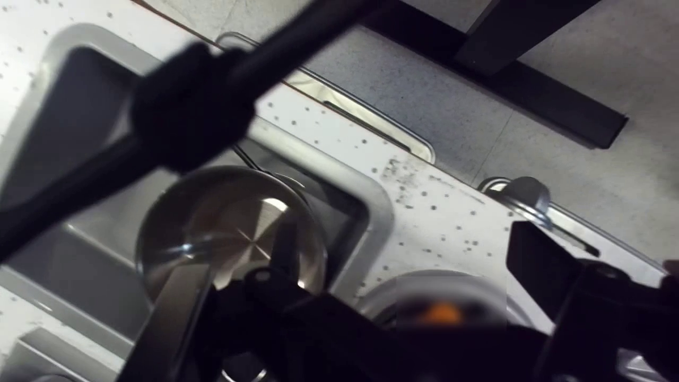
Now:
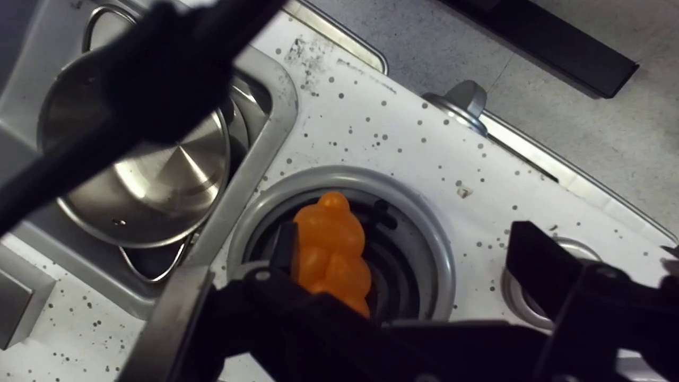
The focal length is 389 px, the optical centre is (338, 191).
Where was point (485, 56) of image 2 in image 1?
[487, 114]
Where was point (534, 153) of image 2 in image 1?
[579, 229]
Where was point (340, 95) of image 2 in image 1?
[433, 207]
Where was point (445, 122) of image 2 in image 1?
hidden
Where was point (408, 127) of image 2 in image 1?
[496, 233]
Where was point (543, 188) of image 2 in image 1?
hidden
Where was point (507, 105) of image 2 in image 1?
[511, 158]
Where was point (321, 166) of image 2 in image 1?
[416, 271]
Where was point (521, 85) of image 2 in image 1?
[522, 139]
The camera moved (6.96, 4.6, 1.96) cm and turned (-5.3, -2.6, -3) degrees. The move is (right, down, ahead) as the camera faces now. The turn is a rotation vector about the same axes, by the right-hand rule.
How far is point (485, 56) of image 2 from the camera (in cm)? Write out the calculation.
In image 1: (487, 114)
Lens distortion: small
Without the rotation = (487, 114) rotated by (5.3, 2.6, 3) degrees = (516, 83)
Disparity in x = 516 - 485 = 31 px
Pixels from centre = 516 - 338 = 178 px
Depth = (focal length · move right - pixels from centre · move ahead) / disparity = (389 · 6.96 - 178 · 1.96) / 31 = (2707.44 - 348.88) / 31 = 2358.56 / 31 = 76.1 cm
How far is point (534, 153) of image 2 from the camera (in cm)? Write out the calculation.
In image 1: (579, 229)
Lens distortion: small
Without the rotation = (579, 229) rotated by (5.3, 2.6, 3) degrees = (601, 207)
Disparity in x = 601 - 534 = 67 px
Pixels from centre = 601 - 338 = 263 px
Depth = (focal length · move right - pixels from centre · move ahead) / disparity = (389 · 6.96 - 263 · 1.96) / 67 = (2707.44 - 515.48) / 67 = 2191.96 / 67 = 32.7 cm
